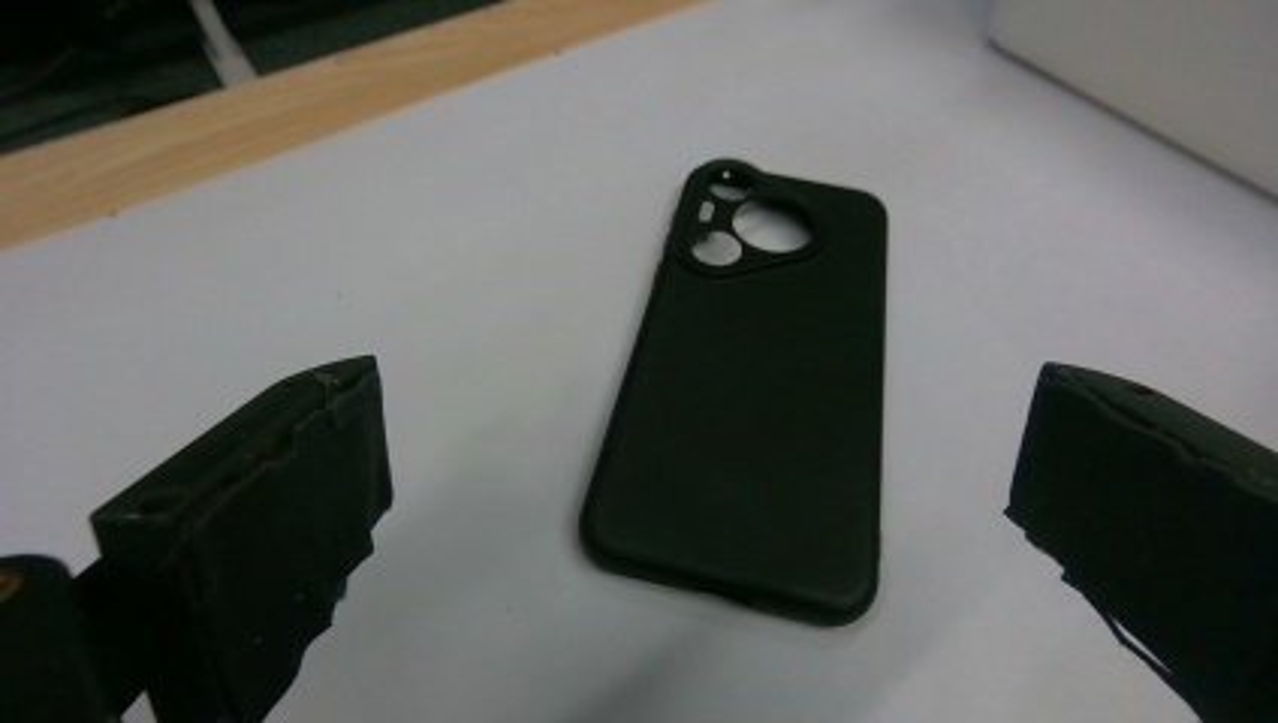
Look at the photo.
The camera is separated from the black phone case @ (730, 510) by 17.1 cm.
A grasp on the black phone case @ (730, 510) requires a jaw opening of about 7.3 cm.
